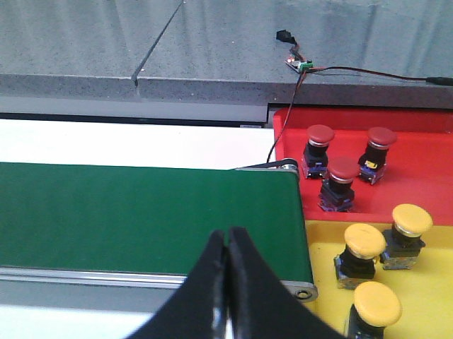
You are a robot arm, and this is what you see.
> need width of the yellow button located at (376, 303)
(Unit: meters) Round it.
0.04
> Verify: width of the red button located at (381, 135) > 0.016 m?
Yes
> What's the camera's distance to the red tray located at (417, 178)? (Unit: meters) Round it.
0.51
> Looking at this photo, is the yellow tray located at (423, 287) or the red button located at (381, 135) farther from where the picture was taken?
red button
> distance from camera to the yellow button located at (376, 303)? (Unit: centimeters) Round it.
29
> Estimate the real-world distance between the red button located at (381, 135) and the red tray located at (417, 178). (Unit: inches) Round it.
4
